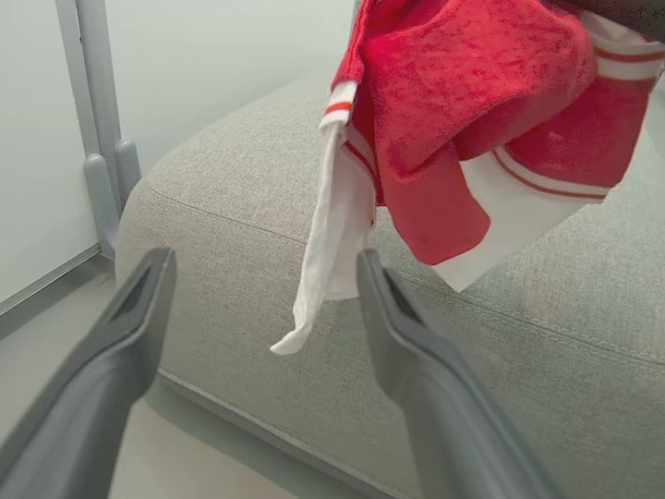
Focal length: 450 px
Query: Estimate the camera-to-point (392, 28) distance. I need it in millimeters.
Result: 188 mm
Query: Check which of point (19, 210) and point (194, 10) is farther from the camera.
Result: point (194, 10)
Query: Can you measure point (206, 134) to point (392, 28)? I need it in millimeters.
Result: 356 mm
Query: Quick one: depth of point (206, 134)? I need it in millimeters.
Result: 499 mm
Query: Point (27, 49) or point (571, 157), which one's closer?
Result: point (571, 157)
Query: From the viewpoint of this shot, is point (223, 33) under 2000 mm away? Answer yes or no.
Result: yes
